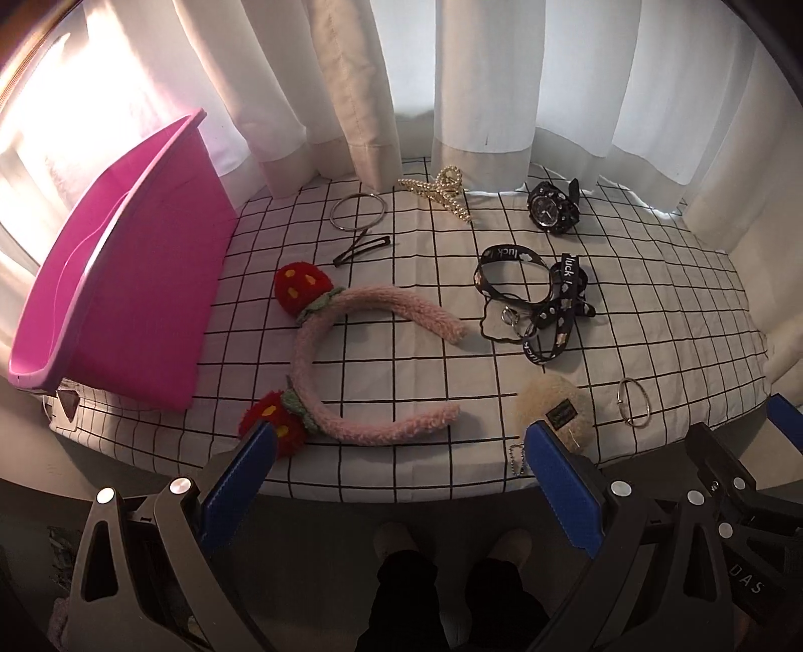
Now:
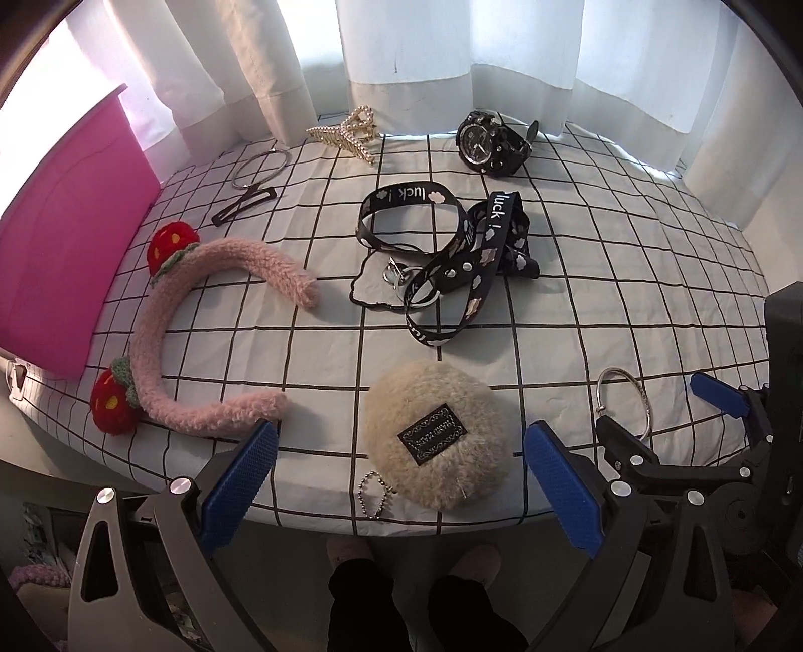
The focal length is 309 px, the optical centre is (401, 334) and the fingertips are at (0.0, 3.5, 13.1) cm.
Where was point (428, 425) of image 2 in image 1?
[561, 410]
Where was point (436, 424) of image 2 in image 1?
[564, 408]
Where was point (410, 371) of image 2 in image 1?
[547, 380]
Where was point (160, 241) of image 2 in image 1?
[292, 281]
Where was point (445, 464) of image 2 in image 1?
[568, 430]
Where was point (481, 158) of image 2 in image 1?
[548, 222]
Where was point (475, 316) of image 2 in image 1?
[563, 344]
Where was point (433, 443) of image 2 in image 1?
[564, 419]
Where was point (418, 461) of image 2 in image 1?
[558, 430]
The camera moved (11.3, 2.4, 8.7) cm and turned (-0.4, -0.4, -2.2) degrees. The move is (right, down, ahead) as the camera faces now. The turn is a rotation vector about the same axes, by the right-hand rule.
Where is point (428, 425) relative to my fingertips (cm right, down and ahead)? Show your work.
Match in image 1: (561, 410)
Lens distortion: too large to triangulate
Depth: about 12.4 cm
Right of the camera = (x - centre x) * depth / focal length = (428 - 401) * 12.4 / 309 = 1.1 cm
Down from the camera = (y - centre y) * depth / focal length = (425 - 334) * 12.4 / 309 = 3.7 cm
Offset = (right, down, depth) - fingertips = (1.1, 3.7, 12.4) - (0.0, 3.5, 13.1) = (1.1, 0.2, -0.7) cm
Between the fingers? yes
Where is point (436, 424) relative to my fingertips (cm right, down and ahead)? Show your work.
Match in image 1: (564, 408)
Lens distortion: too large to triangulate
Depth: about 12.4 cm
Right of the camera = (x - centre x) * depth / focal length = (436 - 401) * 12.4 / 309 = 1.4 cm
Down from the camera = (y - centre y) * depth / focal length = (424 - 334) * 12.4 / 309 = 3.6 cm
Offset = (right, down, depth) - fingertips = (1.4, 3.6, 12.4) - (0.0, 3.5, 13.1) = (1.4, 0.1, -0.7) cm
Between the fingers? yes
